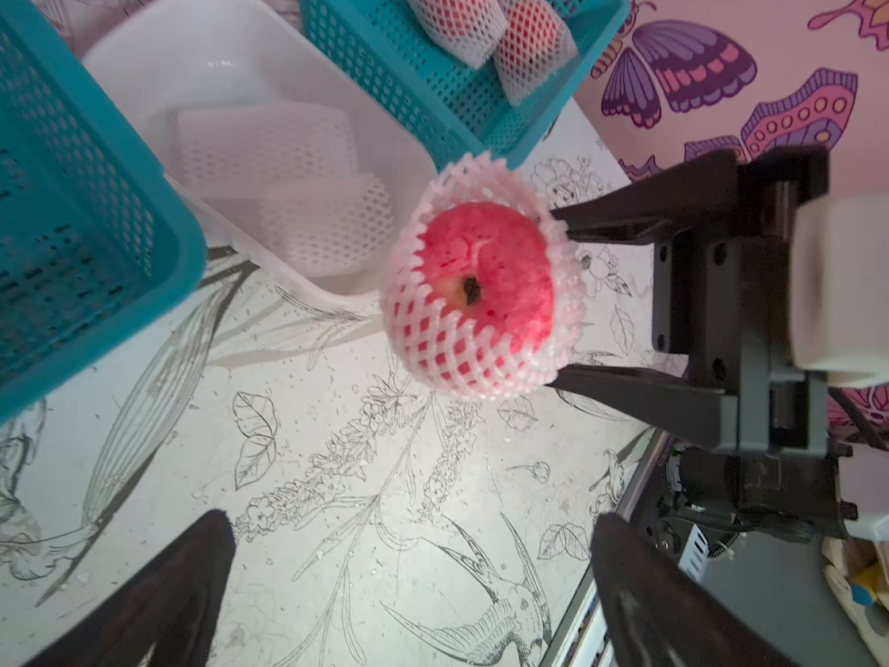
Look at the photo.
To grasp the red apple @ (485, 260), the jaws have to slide right.
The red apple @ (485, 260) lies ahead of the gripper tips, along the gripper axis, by 2.6 inches.
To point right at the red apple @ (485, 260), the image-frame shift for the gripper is up.
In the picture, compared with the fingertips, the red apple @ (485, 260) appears higher.
